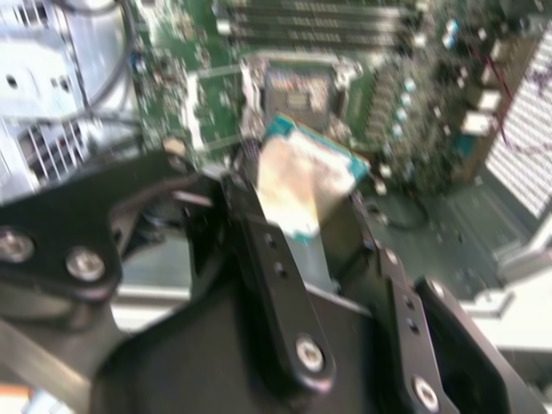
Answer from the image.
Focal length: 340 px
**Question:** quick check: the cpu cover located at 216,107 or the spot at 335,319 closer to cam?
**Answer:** the spot at 335,319

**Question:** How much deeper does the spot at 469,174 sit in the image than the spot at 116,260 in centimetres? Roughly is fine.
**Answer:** 24 cm

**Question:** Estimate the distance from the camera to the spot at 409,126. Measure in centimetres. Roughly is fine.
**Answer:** 31 cm

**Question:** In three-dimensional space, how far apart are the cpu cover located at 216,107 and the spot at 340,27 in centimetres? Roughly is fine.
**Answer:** 12 cm

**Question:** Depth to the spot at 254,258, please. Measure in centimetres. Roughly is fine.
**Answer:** 8 cm

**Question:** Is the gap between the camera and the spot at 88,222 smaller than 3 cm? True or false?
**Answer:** false

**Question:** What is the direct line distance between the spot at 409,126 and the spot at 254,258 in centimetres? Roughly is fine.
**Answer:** 28 cm

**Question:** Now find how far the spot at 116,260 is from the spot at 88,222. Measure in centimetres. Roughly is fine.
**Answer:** 1 cm

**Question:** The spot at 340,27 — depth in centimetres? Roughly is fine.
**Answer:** 26 cm

